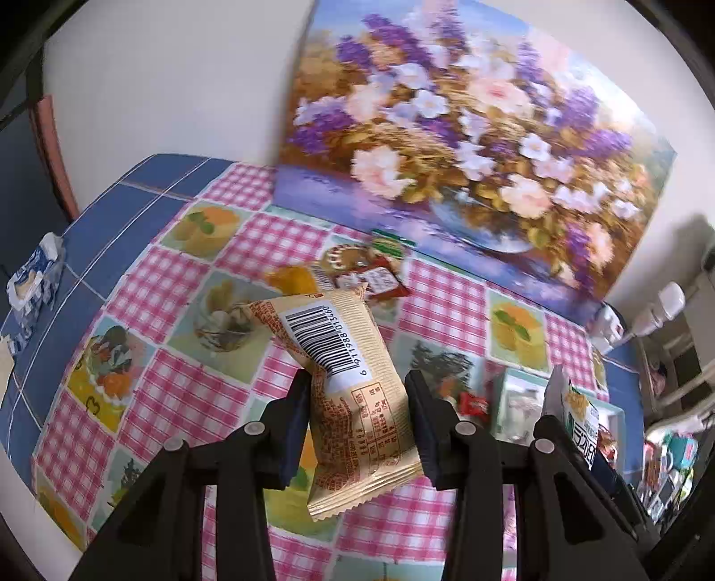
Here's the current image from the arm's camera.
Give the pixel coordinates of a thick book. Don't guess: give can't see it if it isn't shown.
can't see it

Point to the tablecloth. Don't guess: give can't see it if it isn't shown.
286,233

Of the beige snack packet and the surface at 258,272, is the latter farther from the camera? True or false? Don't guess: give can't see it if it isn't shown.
True.

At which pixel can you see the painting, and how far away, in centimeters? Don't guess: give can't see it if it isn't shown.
469,134, 27.8 centimetres

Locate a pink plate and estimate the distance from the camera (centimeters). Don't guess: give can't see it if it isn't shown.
can't see it

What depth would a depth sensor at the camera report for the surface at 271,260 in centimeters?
~34.6 centimetres.

